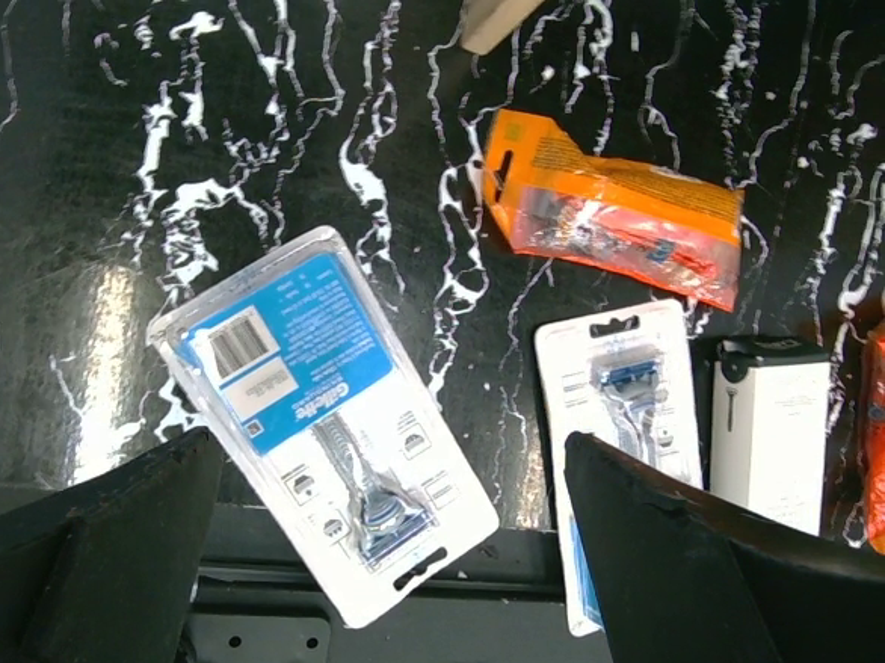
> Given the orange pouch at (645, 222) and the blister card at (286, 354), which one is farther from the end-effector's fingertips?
the orange pouch
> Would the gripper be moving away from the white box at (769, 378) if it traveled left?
yes
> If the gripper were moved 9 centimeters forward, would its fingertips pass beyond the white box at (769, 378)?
no
